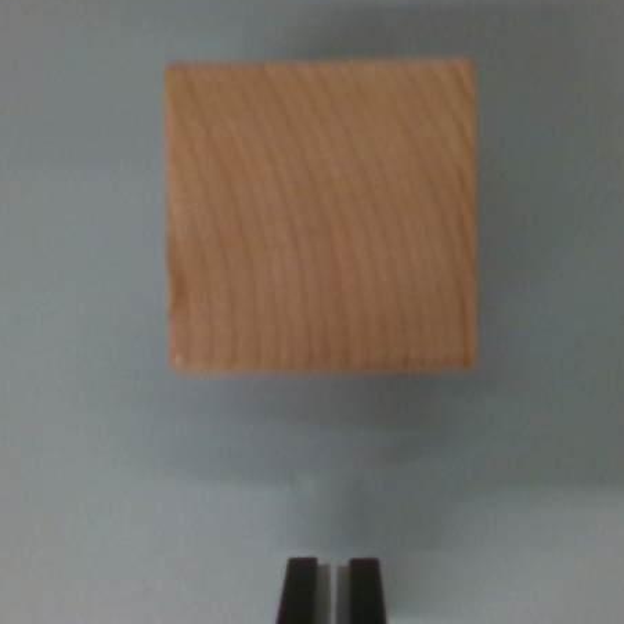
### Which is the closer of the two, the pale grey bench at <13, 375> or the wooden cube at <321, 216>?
The wooden cube.

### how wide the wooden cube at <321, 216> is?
1.7 inches.

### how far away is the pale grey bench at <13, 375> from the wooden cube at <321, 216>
3.1 inches.

